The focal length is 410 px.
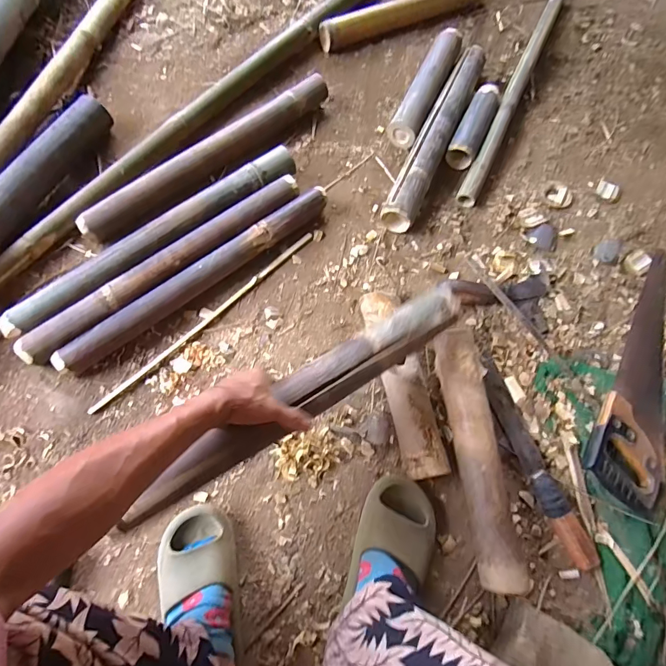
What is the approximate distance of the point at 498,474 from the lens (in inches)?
24.25

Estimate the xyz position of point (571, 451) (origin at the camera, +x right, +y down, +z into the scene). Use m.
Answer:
(0.383, 0.192, 0.681)

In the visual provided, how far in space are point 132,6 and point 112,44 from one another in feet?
0.42

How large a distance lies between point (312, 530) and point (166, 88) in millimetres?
980

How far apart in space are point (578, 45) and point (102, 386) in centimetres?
132.5

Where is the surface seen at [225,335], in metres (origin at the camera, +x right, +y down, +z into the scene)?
(-0.195, 0.004, 0.716)

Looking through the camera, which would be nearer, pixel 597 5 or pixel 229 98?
pixel 229 98

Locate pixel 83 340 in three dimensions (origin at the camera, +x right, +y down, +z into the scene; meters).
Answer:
(-0.410, 0.012, 0.639)

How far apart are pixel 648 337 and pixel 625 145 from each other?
0.46 metres

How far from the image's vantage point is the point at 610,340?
0.76 meters

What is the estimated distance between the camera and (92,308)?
66.0 cm

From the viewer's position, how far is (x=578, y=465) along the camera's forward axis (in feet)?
2.22

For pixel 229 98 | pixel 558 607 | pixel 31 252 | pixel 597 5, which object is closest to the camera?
pixel 558 607

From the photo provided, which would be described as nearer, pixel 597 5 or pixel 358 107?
pixel 358 107

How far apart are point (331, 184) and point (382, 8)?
49.0 centimetres

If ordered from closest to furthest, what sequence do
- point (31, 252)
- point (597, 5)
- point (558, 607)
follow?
point (558, 607) → point (31, 252) → point (597, 5)

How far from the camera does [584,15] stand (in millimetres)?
1079

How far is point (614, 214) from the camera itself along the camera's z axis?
86.1cm

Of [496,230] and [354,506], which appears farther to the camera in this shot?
[496,230]

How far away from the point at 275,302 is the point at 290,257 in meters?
0.10

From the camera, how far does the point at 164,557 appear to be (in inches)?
21.98

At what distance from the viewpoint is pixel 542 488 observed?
652 millimetres

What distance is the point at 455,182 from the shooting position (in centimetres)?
88.1
